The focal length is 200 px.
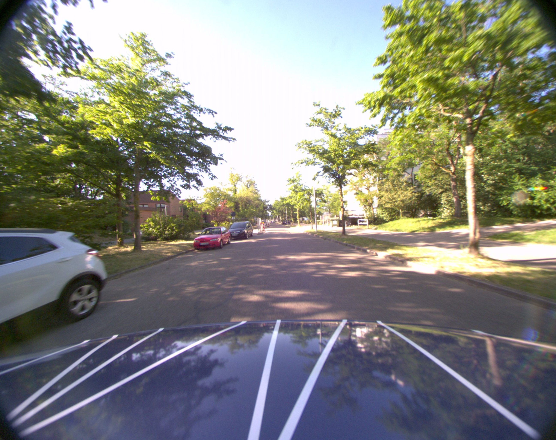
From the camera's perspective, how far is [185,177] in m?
15.5

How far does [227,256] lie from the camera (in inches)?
381

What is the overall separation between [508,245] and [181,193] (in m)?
19.8

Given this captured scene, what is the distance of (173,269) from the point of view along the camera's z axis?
767 centimetres

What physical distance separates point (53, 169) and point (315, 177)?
1428cm

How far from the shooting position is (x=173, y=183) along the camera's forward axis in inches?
613

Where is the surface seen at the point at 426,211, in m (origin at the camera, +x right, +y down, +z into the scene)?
(23.05, -1.74, 30.46)

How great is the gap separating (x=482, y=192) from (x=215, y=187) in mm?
41131

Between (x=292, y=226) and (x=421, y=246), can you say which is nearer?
(x=421, y=246)

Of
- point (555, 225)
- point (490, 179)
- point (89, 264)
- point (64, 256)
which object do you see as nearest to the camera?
point (64, 256)

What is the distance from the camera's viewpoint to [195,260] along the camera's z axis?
29.9 feet

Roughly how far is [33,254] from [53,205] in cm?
903

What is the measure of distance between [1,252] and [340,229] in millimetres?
25084

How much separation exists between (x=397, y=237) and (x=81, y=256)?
15.6m

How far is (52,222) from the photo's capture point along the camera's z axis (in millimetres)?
7063

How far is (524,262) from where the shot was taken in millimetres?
5927

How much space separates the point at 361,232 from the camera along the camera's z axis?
18.5 metres

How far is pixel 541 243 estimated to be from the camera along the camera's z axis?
315 inches

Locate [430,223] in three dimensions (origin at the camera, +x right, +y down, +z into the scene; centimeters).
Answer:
(1264, 12, 1627)

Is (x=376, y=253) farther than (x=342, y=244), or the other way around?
(x=342, y=244)

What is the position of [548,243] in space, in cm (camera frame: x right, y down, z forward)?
(1075, 86, 779)

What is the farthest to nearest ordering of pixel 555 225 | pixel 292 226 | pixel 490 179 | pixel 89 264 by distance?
pixel 292 226 > pixel 490 179 > pixel 555 225 > pixel 89 264

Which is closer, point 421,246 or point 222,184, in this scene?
point 421,246
